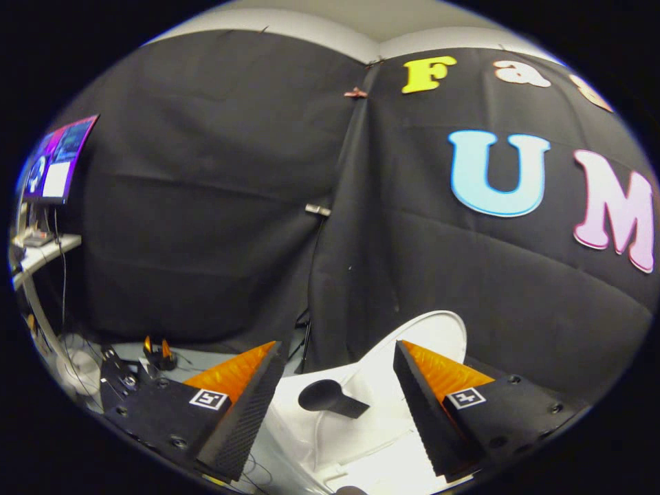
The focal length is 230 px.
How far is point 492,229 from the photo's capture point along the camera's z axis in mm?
518

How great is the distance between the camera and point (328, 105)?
0.85 m

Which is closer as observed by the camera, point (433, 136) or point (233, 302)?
point (433, 136)

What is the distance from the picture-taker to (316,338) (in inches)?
36.00

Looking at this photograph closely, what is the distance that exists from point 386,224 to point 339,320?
514 millimetres

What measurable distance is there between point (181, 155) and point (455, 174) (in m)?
0.92

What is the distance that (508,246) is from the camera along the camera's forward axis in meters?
0.47

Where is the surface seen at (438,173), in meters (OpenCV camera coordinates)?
(0.370, -0.299, 0.679)

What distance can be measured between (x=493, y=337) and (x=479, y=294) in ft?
0.51

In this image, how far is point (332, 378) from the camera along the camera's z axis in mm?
360

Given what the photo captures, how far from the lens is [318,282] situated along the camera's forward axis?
0.99 meters

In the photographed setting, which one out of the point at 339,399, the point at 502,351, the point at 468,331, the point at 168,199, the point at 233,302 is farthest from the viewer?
the point at 233,302

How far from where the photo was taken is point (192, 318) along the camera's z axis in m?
0.84

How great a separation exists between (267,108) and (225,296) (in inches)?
35.33

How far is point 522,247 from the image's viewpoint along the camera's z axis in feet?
1.45

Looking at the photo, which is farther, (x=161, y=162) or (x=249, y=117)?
(x=249, y=117)

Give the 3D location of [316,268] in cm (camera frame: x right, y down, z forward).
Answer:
(-6.0, 10.7, 99.9)

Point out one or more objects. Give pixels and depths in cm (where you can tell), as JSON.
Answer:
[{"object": "dark handle", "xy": [328, 399], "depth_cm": 16.5}, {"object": "white toilet lid", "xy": [425, 337]}]
